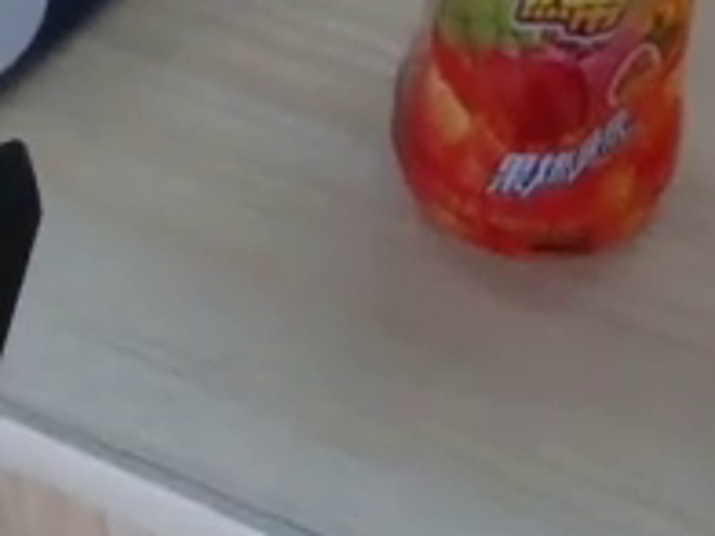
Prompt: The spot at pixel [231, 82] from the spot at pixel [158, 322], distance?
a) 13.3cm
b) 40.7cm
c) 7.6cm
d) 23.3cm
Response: c

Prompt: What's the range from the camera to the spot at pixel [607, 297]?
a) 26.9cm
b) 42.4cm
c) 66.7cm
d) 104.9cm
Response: a

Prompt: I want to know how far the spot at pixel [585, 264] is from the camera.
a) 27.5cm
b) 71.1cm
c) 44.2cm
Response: a

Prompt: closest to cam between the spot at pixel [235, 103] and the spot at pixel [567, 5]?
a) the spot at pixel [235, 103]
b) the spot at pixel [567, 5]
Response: b

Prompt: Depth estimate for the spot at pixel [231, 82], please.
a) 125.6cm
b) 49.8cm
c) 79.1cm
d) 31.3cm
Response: d

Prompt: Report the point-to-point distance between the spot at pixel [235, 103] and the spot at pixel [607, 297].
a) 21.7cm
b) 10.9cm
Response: b

